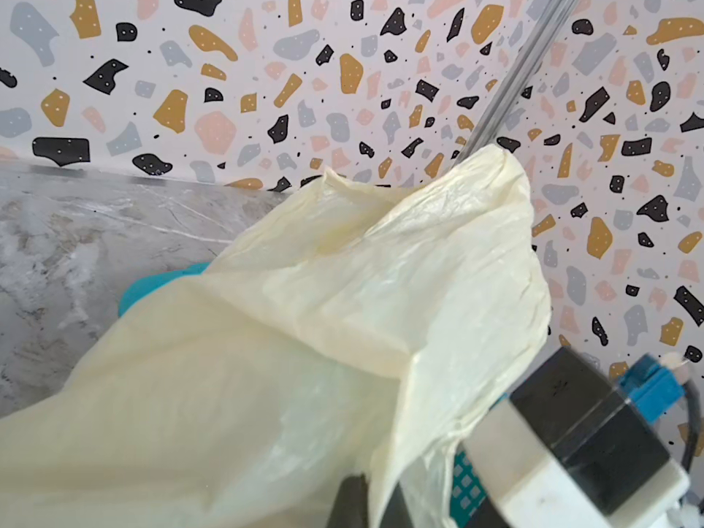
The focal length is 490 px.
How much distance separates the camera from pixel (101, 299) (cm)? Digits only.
45.2
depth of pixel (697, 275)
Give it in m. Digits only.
0.699
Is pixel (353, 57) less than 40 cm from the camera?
no
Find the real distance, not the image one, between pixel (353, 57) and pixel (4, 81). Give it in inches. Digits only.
16.2
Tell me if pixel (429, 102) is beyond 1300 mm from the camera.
no
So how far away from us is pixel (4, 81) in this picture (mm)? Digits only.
504
